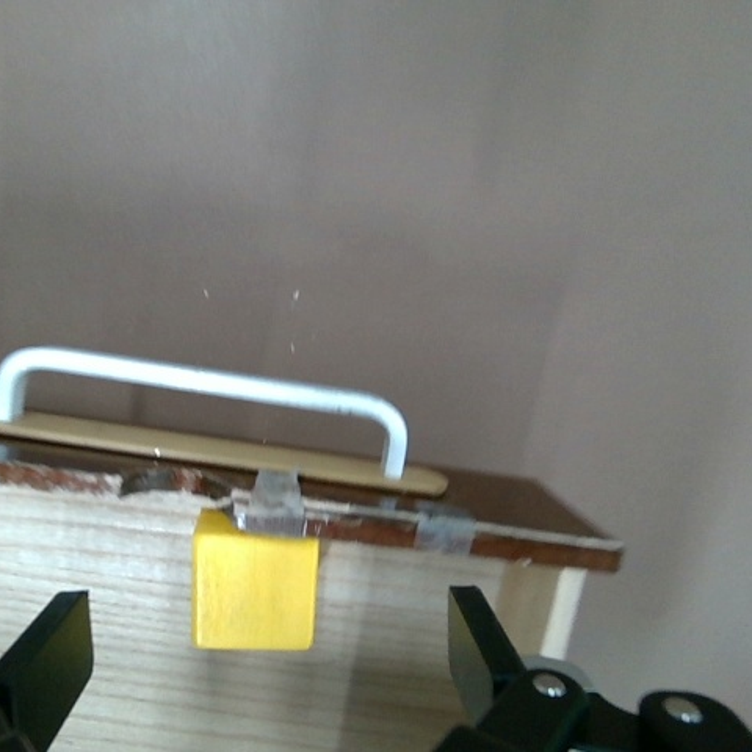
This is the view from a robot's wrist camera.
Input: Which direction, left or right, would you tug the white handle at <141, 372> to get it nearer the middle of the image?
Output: right
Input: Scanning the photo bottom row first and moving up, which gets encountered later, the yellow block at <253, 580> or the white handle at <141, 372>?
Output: the white handle
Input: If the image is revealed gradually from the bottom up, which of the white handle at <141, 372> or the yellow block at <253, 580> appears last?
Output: the white handle
